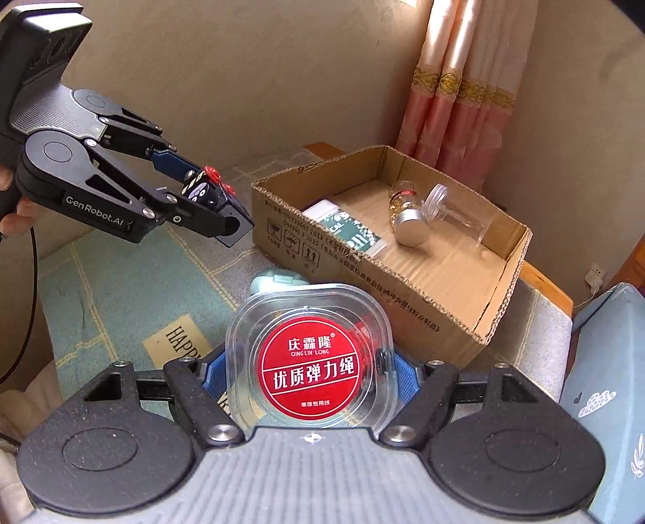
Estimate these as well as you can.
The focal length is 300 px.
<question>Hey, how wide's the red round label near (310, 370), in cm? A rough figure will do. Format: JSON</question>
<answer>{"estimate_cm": 4}</answer>
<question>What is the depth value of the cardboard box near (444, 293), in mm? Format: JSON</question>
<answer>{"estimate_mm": 300}</answer>
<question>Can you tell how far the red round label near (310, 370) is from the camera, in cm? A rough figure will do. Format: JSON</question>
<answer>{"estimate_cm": 11}</answer>
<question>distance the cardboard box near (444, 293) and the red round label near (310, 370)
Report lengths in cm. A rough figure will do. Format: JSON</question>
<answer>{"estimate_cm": 24}</answer>
